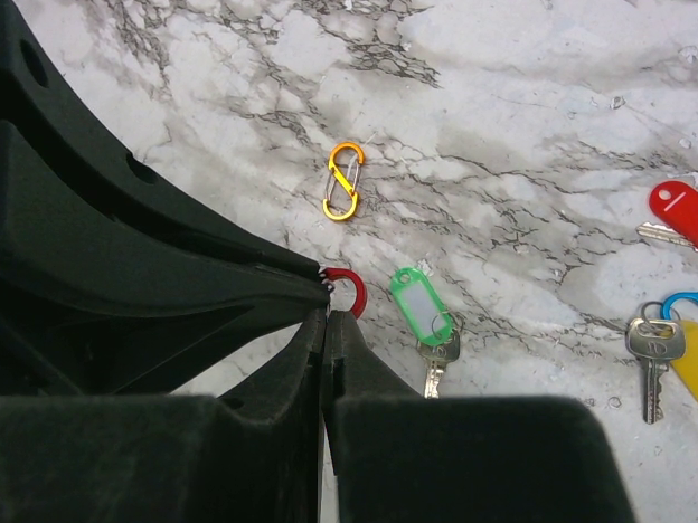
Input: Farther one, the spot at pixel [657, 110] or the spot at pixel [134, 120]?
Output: The spot at pixel [134, 120]
